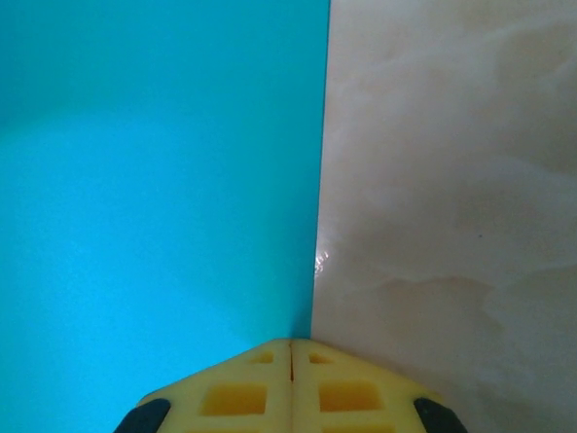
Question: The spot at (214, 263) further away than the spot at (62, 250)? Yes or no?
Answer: No

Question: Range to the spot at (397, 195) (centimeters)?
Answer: ~6.9 centimeters

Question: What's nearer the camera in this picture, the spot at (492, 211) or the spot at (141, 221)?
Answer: The spot at (492, 211)

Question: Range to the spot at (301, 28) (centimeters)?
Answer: ~7.0 centimeters

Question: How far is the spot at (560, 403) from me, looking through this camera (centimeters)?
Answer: ~6.5 centimeters

